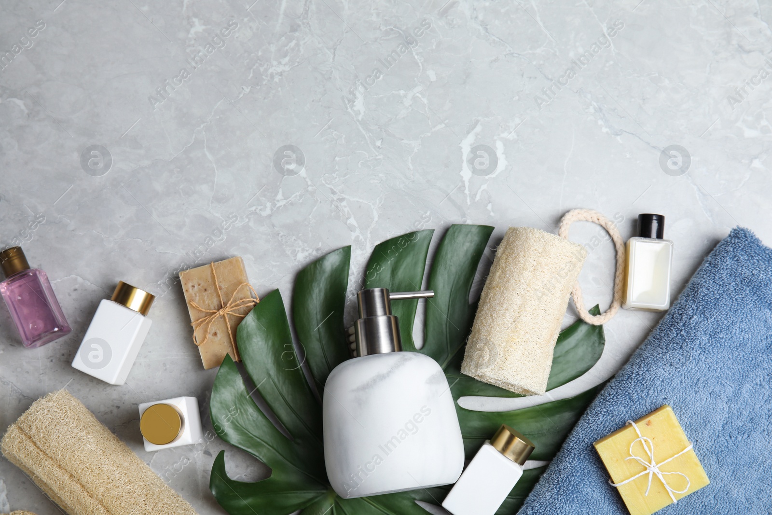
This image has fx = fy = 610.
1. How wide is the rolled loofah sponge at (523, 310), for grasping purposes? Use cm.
Approximately 6.9 centimetres
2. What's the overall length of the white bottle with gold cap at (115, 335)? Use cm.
Approximately 8.4 centimetres
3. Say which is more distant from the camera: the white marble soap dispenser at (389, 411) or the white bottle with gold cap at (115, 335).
The white bottle with gold cap
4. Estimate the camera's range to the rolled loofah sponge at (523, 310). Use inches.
Approximately 19.6 inches
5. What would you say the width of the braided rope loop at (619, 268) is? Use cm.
Approximately 4.9 centimetres
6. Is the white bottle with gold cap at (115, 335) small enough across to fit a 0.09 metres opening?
Yes
